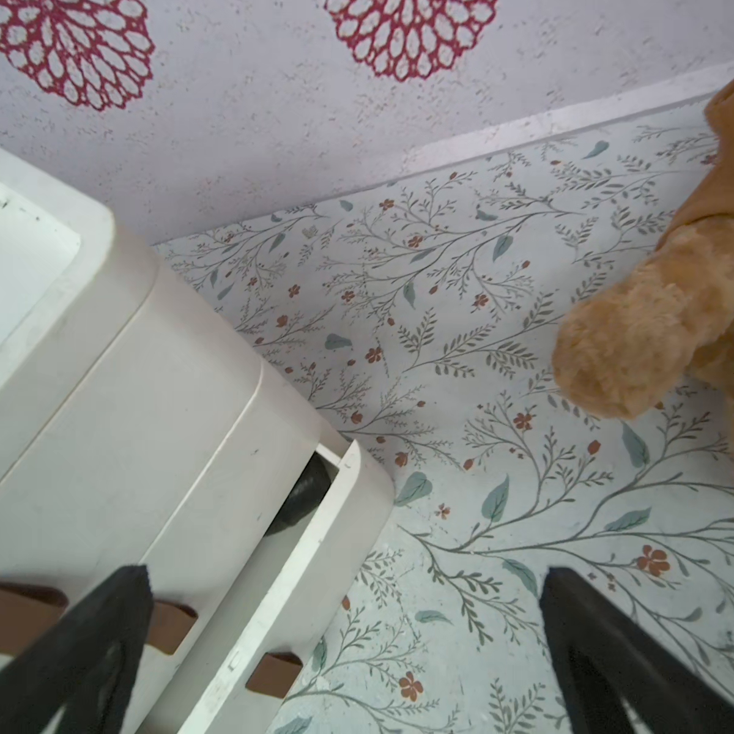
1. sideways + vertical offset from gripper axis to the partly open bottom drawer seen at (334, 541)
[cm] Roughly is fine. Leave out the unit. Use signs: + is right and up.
-1, -12
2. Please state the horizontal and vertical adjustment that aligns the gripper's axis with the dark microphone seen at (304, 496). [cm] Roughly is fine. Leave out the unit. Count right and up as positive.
-3, -11
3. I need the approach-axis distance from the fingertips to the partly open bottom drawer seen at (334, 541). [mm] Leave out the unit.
120
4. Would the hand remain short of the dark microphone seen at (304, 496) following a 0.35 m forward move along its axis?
no
